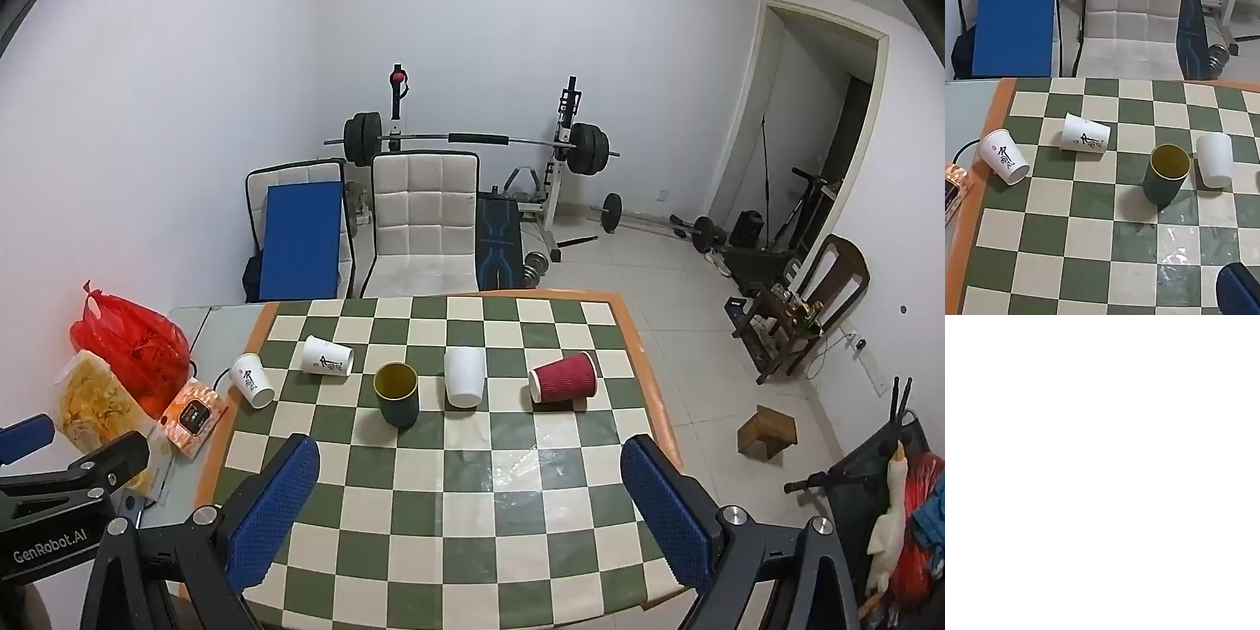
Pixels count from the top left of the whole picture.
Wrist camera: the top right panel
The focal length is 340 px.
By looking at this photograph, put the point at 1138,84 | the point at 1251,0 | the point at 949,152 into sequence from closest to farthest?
the point at 949,152
the point at 1138,84
the point at 1251,0

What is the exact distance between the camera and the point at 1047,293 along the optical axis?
521 mm

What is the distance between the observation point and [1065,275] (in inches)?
21.33

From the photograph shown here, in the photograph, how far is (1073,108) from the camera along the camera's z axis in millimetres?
752

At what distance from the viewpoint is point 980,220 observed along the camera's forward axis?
1.928ft

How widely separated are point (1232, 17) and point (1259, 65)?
60.4 cm

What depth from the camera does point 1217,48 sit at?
1.963 m

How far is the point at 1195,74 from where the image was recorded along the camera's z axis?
177.1 cm

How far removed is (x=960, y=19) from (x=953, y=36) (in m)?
0.110

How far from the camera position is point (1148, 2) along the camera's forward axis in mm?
1269

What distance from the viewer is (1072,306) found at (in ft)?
1.680

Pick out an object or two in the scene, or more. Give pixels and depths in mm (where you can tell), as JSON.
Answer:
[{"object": "checkered tabletop", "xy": [1130, 304], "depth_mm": 519}, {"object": "plain white cup", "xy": [1215, 158], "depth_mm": 616}, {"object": "dark green cup", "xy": [1165, 174]}]

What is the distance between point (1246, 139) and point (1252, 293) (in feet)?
2.323

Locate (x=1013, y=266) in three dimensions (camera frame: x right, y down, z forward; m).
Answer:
(-0.152, 0.188, 0.544)

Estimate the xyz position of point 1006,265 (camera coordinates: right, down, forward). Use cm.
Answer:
(-16.5, 18.8, 54.4)

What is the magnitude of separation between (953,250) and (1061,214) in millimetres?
214

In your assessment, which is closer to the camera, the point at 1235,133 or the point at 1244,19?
the point at 1235,133

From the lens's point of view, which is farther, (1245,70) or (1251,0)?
(1251,0)
